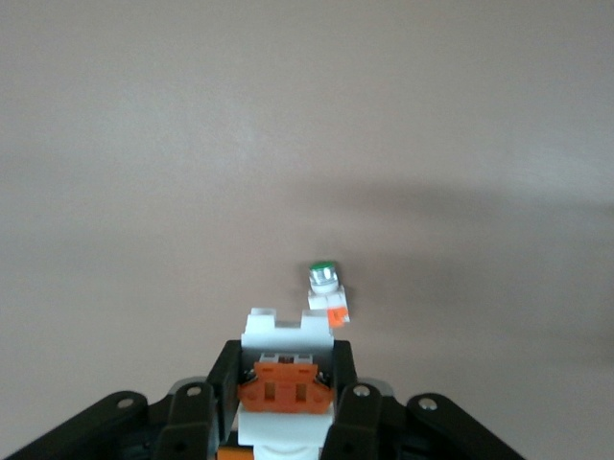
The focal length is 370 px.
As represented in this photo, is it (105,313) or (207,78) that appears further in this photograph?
(105,313)

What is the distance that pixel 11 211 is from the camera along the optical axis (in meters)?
0.393

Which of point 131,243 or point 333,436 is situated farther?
point 131,243

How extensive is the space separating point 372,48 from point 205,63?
16.2cm

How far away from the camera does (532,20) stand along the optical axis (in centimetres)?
34.3

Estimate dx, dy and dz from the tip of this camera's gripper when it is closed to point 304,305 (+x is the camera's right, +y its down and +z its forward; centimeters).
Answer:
(0.4, 1.4, 23.5)

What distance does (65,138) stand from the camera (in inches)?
14.88

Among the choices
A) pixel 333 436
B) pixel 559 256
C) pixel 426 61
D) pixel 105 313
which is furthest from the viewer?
pixel 105 313

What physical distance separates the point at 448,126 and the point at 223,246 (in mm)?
258

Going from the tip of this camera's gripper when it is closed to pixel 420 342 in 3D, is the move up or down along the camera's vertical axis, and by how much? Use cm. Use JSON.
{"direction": "down", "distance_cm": 5.5}

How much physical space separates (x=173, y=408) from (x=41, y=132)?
1.281ft

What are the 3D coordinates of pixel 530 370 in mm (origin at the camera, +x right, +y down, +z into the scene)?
(240, 149, 403)

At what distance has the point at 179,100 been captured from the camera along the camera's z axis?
36.7cm

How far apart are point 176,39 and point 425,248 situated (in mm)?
323

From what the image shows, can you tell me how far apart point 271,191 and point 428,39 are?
208 mm

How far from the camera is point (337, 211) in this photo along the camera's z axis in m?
0.381

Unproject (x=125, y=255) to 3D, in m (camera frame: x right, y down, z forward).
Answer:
(-0.198, 0.023, 0.397)

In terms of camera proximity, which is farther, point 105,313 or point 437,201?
point 105,313

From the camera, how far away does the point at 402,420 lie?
109mm

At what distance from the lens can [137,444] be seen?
0.344 feet

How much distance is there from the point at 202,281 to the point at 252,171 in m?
0.130

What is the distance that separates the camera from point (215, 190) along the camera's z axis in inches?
15.02

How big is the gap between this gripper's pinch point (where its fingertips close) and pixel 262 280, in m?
0.236

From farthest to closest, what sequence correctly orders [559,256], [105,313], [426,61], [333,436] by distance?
[105,313] > [559,256] > [426,61] > [333,436]

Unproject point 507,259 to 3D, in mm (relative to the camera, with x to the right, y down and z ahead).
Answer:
(205, 26, 383)

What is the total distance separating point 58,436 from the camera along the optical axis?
0.309 ft

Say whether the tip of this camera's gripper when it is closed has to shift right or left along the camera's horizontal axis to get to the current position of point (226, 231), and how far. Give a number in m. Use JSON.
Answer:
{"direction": "left", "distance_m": 0.076}
